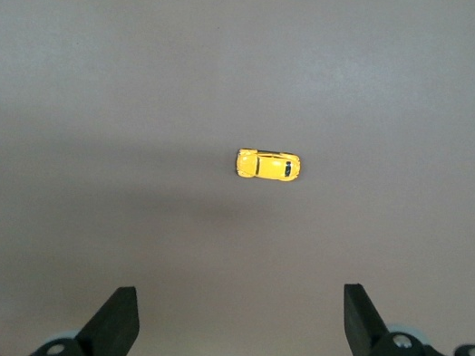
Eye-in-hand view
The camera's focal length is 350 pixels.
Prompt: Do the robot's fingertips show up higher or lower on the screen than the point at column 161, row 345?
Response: higher

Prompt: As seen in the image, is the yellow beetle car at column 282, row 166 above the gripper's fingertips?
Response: yes

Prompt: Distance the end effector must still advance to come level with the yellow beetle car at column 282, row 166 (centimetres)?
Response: 40.4

